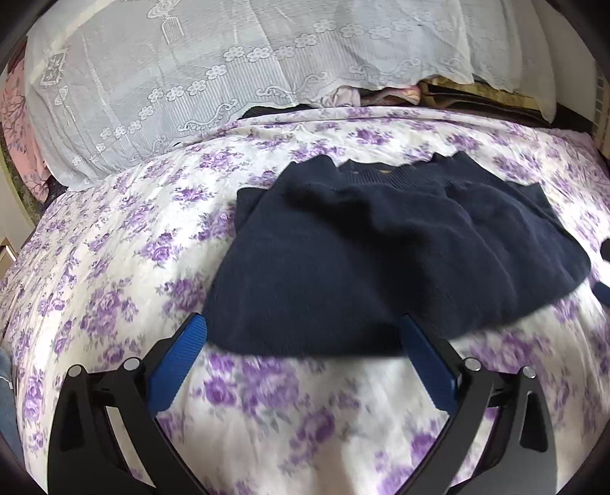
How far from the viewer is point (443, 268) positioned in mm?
120

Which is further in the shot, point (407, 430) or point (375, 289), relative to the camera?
point (375, 289)

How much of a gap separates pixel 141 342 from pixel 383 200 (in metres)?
0.21

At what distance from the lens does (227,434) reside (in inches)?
3.62

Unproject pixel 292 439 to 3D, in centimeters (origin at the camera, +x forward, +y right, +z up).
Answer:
(8.9, -0.5, -9.6)

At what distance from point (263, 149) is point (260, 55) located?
0.941 feet

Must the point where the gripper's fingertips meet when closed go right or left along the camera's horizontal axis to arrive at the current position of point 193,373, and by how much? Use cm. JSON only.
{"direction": "left", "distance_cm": 6.9}

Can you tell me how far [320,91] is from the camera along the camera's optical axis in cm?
43.8

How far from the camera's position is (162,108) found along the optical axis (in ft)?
1.45

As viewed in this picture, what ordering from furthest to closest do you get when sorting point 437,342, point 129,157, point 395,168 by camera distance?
point 129,157, point 395,168, point 437,342

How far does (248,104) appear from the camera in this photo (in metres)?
0.47

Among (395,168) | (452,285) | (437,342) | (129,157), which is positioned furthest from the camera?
(129,157)

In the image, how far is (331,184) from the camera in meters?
0.22

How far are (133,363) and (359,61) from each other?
582mm

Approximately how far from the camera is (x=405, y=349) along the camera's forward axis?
0.10m

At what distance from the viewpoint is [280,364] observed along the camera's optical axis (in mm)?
122

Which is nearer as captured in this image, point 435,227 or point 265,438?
point 265,438

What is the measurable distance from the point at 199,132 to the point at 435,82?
0.59m

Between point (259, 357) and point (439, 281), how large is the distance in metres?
0.11

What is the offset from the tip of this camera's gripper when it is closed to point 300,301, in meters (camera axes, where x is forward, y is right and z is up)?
(0.010, -0.001, 0.003)

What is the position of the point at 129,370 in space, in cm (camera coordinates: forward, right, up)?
(5.8, -6.1, -4.3)

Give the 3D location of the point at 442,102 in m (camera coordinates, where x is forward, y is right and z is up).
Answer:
(0.409, 0.342, 0.358)

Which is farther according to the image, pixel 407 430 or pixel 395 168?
pixel 395 168

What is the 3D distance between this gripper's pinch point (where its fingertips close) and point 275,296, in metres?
0.02

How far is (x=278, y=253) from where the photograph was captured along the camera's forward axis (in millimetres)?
166

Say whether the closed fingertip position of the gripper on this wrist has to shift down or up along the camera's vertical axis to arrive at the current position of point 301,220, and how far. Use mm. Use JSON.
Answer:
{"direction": "up", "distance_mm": 59}
